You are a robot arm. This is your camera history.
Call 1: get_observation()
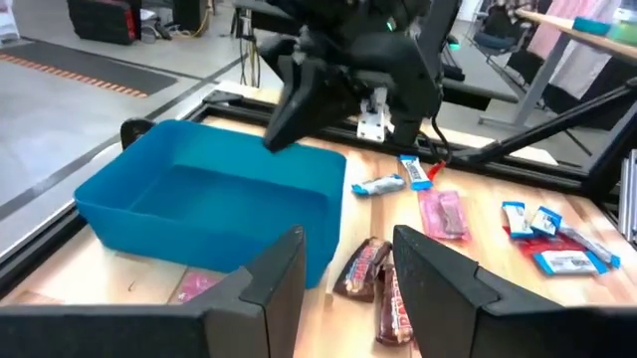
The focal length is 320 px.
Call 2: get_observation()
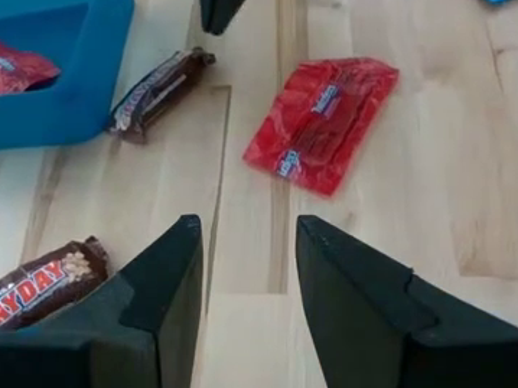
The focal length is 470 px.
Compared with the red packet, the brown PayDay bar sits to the left in the photo.
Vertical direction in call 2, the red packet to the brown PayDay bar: down.
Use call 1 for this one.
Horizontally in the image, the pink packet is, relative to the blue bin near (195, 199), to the right.
